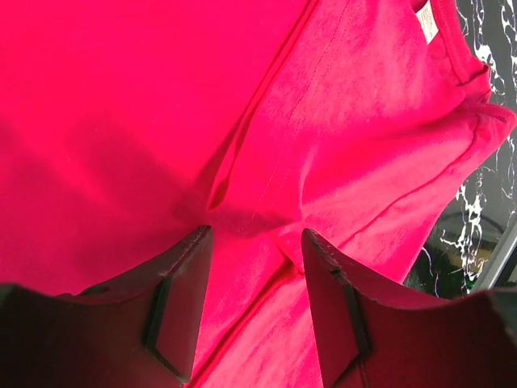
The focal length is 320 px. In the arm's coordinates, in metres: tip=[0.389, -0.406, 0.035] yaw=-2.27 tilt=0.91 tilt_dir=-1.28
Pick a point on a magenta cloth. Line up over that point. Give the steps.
Magenta cloth: at (264, 120)
Spot straight below the gripper: (239, 231)
Offset right in the picture ≈ 0.013 m
Offset up in the picture ≈ 0.055 m
Picture right, in the arm's axes = (cos(yaw), sin(yaw)) = (cos(-2.27), sin(-2.27)) = (-0.644, -0.765)
Picture up, in the arm's axes = (-sin(yaw), cos(yaw)) = (0.765, -0.644)
Move = offset right * picture right + offset up * picture up = 0.013 * (-0.644, -0.765) + 0.055 * (0.765, -0.644) = (0.034, -0.045) m
New position = tip + move = (0.389, -0.406) + (0.034, -0.045) = (0.423, -0.451) m
Distance to move = sqrt(0.034^2 + (-0.045)^2) = 0.056 m
Lined up to begin with (within 0.02 m)? 0.056 >= 0.02, so no
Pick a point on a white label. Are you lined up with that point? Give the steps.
White label: at (424, 15)
Spot straight below the gripper: (239, 231)
Offset right in the picture ≈ 0.143 m
Offset up in the picture ≈ 0.135 m
Picture right, in the arm's axes = (cos(yaw), sin(yaw)) = (cos(-2.27), sin(-2.27)) = (-0.644, -0.765)
Picture up, in the arm's axes = (-sin(yaw), cos(yaw)) = (0.765, -0.644)
Move = offset right * picture right + offset up * picture up = 0.143 * (-0.644, -0.765) + 0.135 * (0.765, -0.644) = (0.011, -0.196) m
New position = tip + move = (0.389, -0.406) + (0.011, -0.196) = (0.400, -0.602) m
Distance to move = sqrt(0.011^2 + (-0.196)^2) = 0.196 m
Lined up (within 0.02 m)? 0.196 >= 0.02, so no
